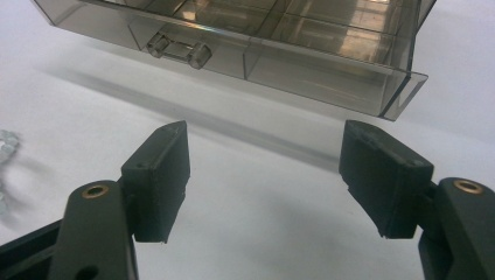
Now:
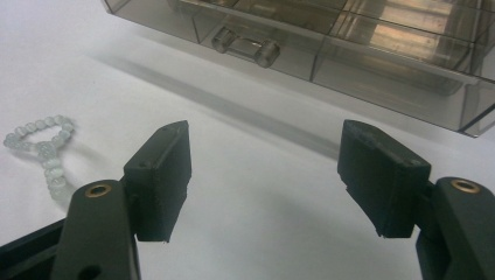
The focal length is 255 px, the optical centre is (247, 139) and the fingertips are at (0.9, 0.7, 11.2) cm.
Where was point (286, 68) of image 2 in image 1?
[221, 68]
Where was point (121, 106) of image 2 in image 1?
[70, 117]
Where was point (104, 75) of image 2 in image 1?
[53, 87]
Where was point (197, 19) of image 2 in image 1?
[134, 27]
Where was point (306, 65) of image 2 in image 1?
[239, 65]
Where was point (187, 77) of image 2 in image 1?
[137, 84]
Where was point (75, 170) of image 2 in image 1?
[20, 183]
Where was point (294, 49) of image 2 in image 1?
[227, 50]
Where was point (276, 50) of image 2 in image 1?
[206, 52]
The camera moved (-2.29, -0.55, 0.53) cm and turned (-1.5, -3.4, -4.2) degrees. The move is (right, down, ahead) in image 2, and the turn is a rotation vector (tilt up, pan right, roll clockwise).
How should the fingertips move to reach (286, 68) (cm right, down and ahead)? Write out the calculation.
In image 1: (221, 68)
Lens distortion: small
Without the rotation = (221, 68) rotated by (1.5, 3.4, 4.2) degrees = (242, 60)
Shift in x = 242 - 286 = -44 px
Pixels from centre = 242 - 247 = -5 px
Depth = (focal length * move right - pixels from centre * move ahead) / shift = (255 * (-2.29) - (-5) * 0.53) / (-44) = (-583.95 - (-2.65)) / (-44) = -581.3 / (-44) = 13.2 cm
Right of the camera = (x - centre x) * depth / focal length = (286 - 247) * 13.2 / 255 = 2.0 cm
Down from the camera = (y - centre y) * depth / focal length = (68 - 139) * 13.2 / 255 = -3.7 cm
Offset = (right, down, depth) - fingertips = (2.0, -3.7, 13.2) - (0.9, 0.7, 11.2) = (1.1, -4.4, 2.0) cm
Between the fingers? no
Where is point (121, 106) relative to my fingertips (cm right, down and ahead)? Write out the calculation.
In image 1: (70, 117)
Lens distortion: small
Without the rotation = (70, 117) rotated by (1.5, 3.4, 4.2) degrees = (93, 99)
Shift in x = 93 - 121 = -28 px
Pixels from centre = 93 - 247 = -154 px
Depth = (focal length * move right - pixels from centre * move ahead) / shift = (255 * (-2.29) - (-154) * 0.53) / (-28) = (-583.95 - (-81.62)) / (-28) = -502.33 / (-28) = 17.9 cm
Right of the camera = (x - centre x) * depth / focal length = (121 - 247) * 17.9 / 255 = -8.8 cm
Down from the camera = (y - centre y) * depth / focal length = (106 - 139) * 17.9 / 255 = -2.3 cm
Offset = (right, down, depth) - fingertips = (-8.8, -2.3, 17.9) - (0.9, 0.7, 11.2) = (-9.7, -3.0, 6.7) cm
Between the fingers? no
